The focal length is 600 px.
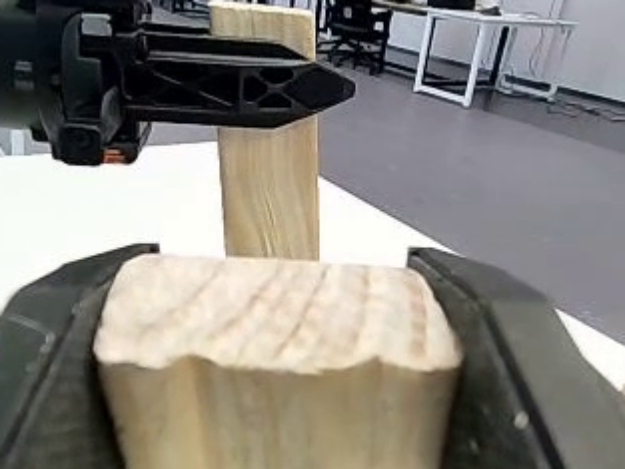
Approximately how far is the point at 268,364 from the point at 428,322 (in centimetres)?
2.2

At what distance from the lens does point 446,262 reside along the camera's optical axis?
0.287 ft

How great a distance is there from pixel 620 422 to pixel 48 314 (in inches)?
2.41

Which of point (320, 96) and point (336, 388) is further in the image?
point (320, 96)

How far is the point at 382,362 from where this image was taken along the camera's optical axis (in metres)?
0.070

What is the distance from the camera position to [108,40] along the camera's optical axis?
0.202m

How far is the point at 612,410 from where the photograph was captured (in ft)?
0.200

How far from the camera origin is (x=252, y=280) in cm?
8.0

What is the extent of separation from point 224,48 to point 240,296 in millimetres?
160

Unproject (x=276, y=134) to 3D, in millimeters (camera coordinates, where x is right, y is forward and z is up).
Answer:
(-14, 234, 39)

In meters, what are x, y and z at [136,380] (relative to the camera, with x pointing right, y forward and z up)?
(-0.020, 0.069, -0.017)

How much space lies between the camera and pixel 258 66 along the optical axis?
21.4 centimetres

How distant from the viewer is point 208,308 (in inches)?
2.97

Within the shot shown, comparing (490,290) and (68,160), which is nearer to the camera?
(490,290)

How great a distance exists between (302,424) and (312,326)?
0.012m

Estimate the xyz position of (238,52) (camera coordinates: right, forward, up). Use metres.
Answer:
(-0.027, 0.218, 0.066)

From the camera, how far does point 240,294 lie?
78 mm

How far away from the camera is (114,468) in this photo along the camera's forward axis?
0.078 m
